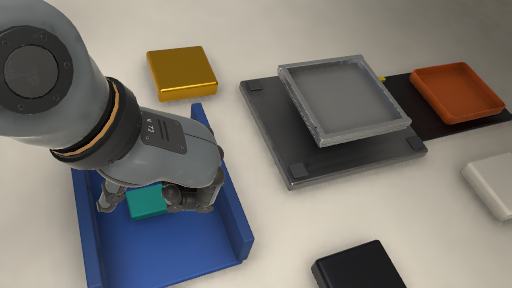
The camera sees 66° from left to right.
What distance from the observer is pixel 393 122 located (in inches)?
23.80

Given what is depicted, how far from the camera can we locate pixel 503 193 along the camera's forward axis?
61.2 centimetres

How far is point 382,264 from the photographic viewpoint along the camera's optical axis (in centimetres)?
50.4

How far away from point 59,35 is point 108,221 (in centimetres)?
34.1

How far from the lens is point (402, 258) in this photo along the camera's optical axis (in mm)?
548

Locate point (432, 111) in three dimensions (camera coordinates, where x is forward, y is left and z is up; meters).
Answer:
(0.740, -0.329, 0.061)

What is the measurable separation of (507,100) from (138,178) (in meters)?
0.805

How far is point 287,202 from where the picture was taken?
1.874 feet

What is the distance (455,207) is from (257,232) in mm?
320

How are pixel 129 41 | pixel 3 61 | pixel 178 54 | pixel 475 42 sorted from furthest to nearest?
pixel 475 42, pixel 129 41, pixel 178 54, pixel 3 61

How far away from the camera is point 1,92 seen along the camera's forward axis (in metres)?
0.185

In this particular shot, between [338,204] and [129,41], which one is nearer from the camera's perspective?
[338,204]

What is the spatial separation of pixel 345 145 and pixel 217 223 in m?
0.244

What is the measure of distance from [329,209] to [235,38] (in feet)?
1.292

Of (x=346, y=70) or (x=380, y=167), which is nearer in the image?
(x=380, y=167)

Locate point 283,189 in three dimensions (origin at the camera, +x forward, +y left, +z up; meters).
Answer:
(0.584, -0.040, -0.067)

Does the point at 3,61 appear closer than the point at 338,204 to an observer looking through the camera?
Yes

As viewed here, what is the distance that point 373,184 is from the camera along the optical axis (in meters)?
0.618

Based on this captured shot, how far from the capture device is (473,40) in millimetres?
928

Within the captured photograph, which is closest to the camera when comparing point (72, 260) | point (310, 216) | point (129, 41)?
point (72, 260)

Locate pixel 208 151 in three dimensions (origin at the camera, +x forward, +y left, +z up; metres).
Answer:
(0.327, 0.039, -0.006)

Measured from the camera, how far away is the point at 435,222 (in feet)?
1.949

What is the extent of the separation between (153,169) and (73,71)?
0.095 m
